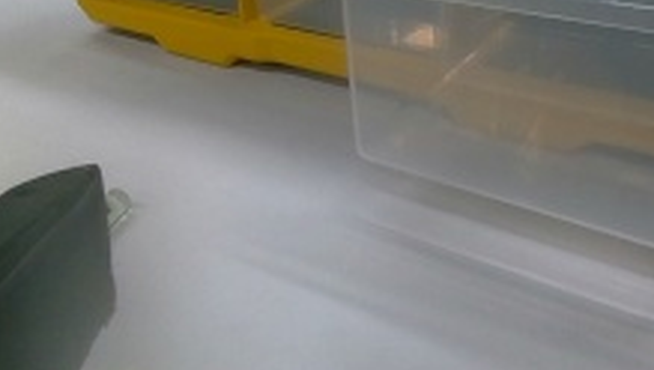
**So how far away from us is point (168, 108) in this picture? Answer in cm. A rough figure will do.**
32

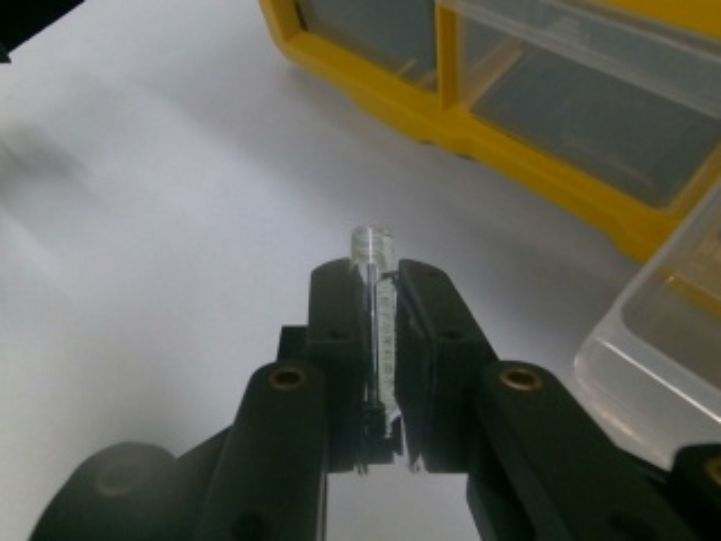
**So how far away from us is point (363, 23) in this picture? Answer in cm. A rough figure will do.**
26

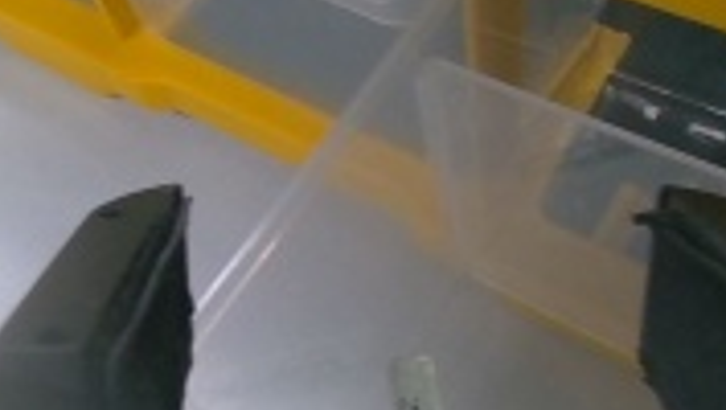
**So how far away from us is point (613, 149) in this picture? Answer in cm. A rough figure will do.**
13

